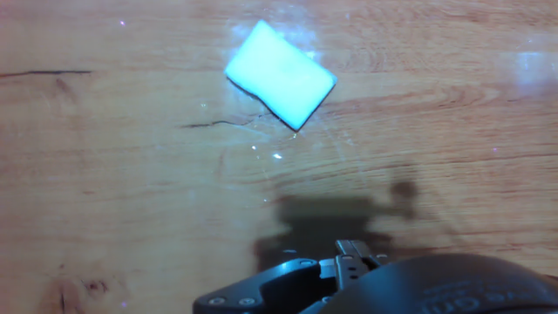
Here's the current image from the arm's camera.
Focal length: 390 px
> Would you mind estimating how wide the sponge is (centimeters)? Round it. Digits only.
6
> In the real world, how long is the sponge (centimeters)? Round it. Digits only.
9
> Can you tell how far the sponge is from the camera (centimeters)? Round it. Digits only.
39
